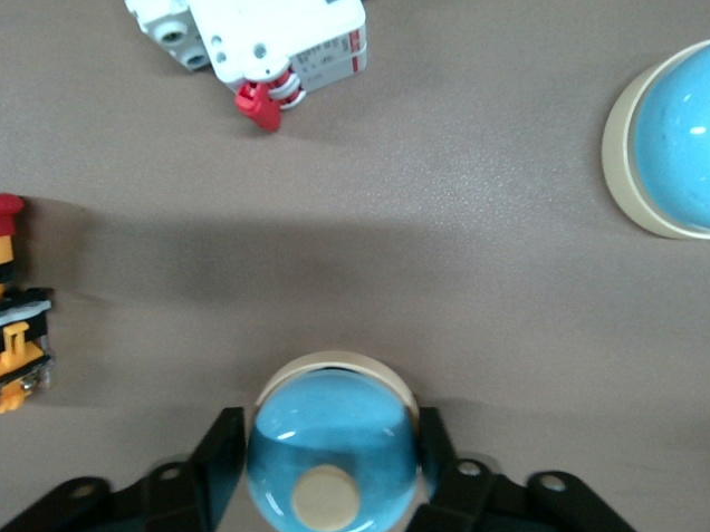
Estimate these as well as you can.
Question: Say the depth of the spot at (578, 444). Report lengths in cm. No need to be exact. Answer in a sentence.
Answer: The distance from the camera to the spot at (578, 444) is 16 cm.

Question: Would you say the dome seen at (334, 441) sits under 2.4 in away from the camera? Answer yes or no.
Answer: no

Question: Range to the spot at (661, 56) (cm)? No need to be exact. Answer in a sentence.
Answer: The spot at (661, 56) sits 15 cm from the camera.

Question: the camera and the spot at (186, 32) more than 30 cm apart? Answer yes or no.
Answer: no

